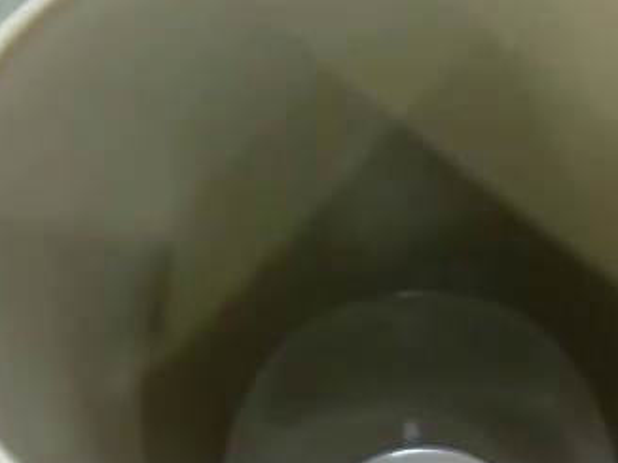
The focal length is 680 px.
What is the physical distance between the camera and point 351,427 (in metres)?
0.172

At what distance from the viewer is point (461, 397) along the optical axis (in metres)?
0.169

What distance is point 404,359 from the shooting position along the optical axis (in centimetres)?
17.3

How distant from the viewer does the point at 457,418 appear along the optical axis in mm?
169

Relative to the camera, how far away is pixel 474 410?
6.60 inches
